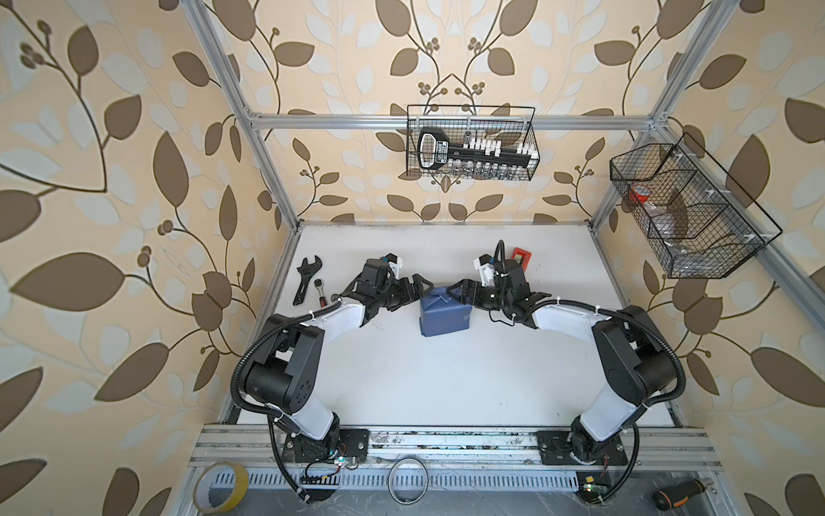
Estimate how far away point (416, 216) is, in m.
1.243
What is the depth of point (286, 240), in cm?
124.5
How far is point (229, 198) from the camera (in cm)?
88.3
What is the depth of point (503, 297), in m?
0.750
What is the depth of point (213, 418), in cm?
83.3
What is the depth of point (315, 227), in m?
1.224
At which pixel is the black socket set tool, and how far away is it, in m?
(472, 158), 0.869 m
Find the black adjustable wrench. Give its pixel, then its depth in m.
(307, 269), 1.080 m
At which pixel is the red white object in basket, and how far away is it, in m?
(639, 192), 0.897 m
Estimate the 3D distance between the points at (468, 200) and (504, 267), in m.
0.511
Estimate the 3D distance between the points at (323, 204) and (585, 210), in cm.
100.5
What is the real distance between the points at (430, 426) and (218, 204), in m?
0.797
